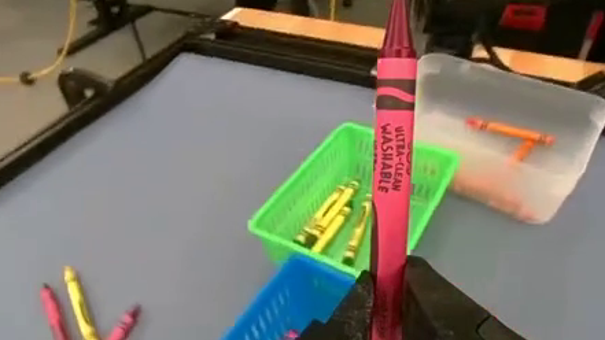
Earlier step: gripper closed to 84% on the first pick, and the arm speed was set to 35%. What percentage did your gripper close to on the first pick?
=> 84%
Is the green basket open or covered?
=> The green basket is open at the top.
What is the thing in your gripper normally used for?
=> Drawing and colouring
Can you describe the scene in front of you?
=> I'm holding a crayon in my gripper above a grey work surface. There are a green basket, a blue container and a translucent container on the surface, with some crayons inside them. A few more crayons lie loose on the left.
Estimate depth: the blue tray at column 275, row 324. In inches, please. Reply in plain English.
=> I'd say 11.4 inches.
